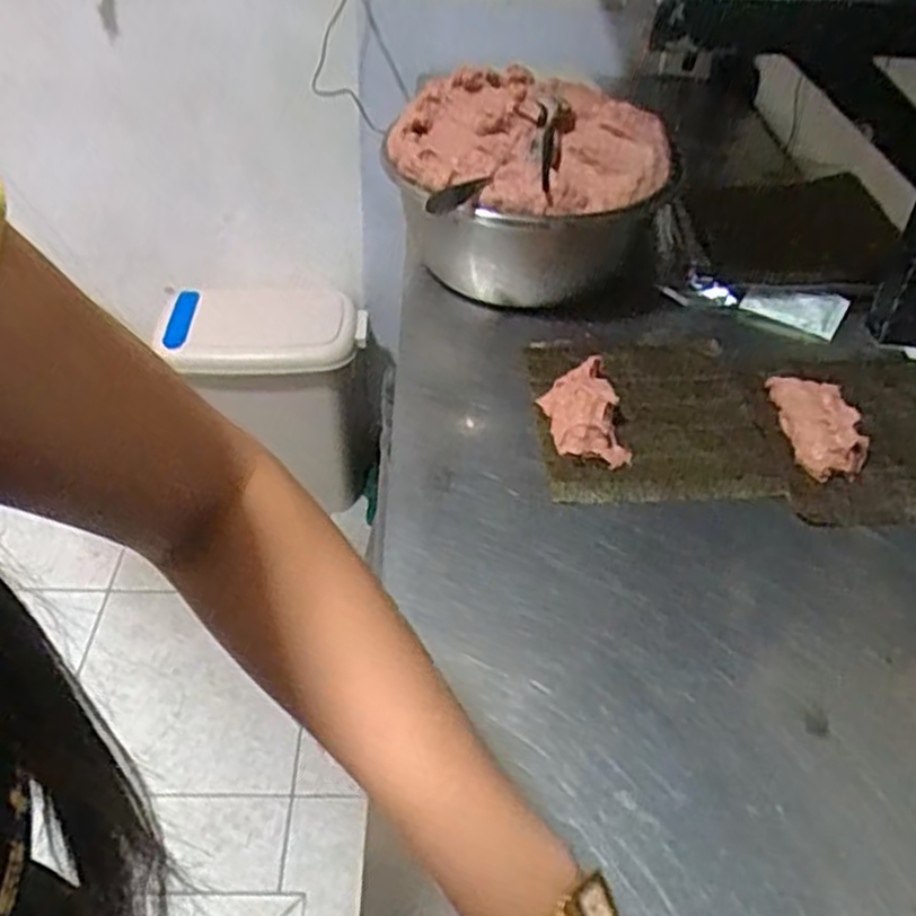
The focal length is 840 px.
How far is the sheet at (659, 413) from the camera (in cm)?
71.8
